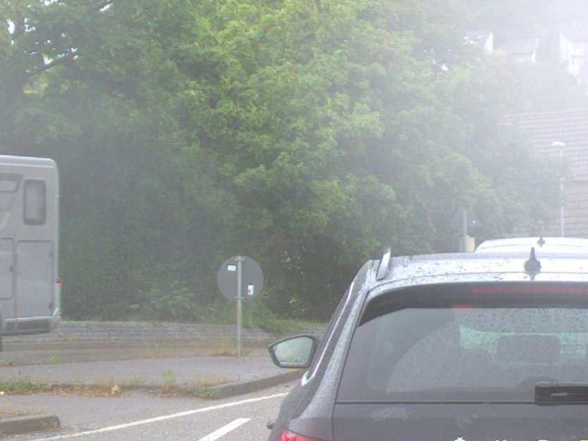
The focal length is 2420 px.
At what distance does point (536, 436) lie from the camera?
262 inches

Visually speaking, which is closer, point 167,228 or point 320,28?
point 167,228

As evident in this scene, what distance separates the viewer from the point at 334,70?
5387 cm

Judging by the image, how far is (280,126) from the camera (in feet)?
159

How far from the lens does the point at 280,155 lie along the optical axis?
4764 centimetres

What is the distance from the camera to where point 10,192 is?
3002 centimetres

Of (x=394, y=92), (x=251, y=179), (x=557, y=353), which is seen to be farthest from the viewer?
(x=394, y=92)

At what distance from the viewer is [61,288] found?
102 feet

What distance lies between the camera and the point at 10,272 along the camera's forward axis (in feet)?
98.7

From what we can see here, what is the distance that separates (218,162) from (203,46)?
3321 millimetres

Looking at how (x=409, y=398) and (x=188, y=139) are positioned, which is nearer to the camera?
(x=409, y=398)

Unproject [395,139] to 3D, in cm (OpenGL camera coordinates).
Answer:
(236, 186, -5613)

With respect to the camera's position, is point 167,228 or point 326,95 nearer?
point 167,228

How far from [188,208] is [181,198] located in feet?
0.70

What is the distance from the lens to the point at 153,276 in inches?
1722

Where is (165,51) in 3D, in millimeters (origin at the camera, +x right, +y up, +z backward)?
(-2387, 3105, -45203)

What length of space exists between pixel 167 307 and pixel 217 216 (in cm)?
236

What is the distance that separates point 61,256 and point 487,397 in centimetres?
2465

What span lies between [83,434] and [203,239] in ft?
86.9

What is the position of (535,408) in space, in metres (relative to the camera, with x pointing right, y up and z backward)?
(0.68, -0.52, -6.76)

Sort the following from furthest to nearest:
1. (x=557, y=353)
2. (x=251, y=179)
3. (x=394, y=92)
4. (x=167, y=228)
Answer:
(x=394, y=92), (x=251, y=179), (x=167, y=228), (x=557, y=353)

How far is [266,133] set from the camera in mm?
47009

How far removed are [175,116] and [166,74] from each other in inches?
152
